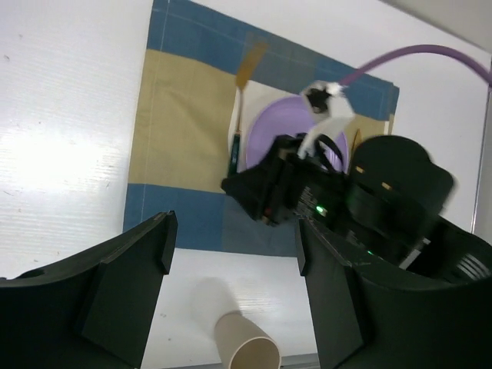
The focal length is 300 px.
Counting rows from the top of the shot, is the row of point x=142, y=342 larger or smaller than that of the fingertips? Larger.
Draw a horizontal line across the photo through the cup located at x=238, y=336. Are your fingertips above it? Yes.
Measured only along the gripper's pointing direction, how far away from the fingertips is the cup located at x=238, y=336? 23 millimetres.
